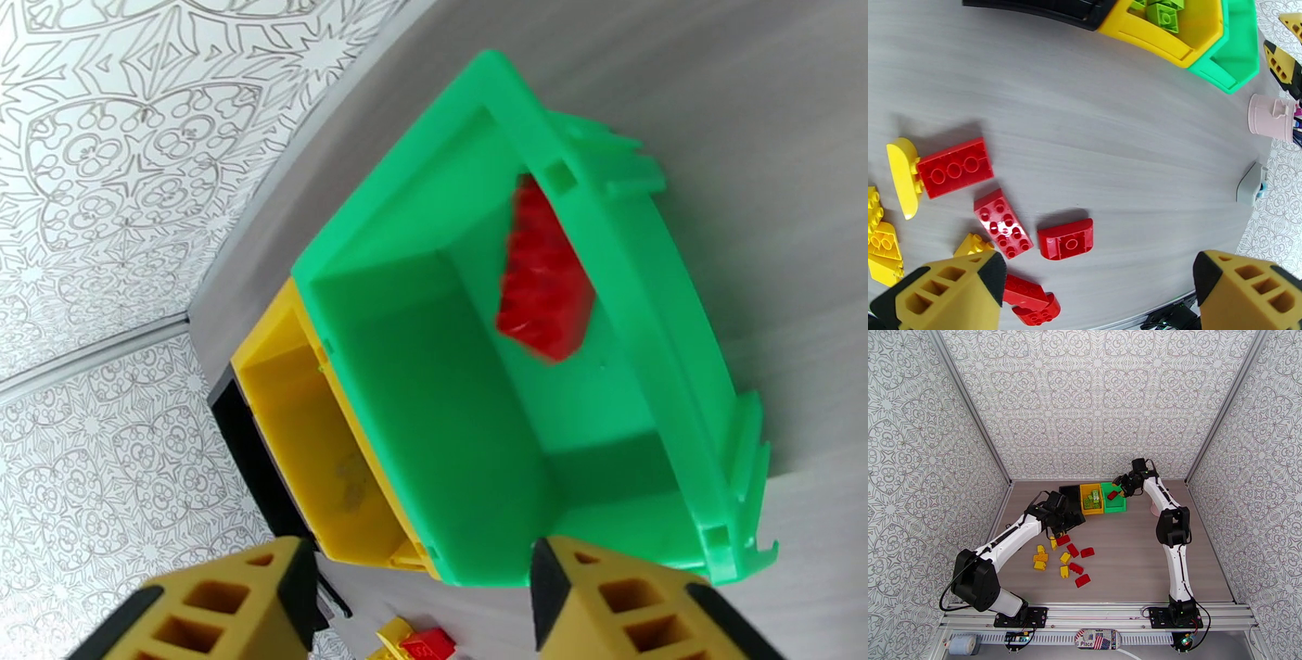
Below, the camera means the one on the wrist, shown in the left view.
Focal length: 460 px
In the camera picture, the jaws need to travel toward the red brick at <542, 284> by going up.
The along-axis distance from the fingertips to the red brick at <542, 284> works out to 91 mm.
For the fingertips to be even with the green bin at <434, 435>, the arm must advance 82 mm.
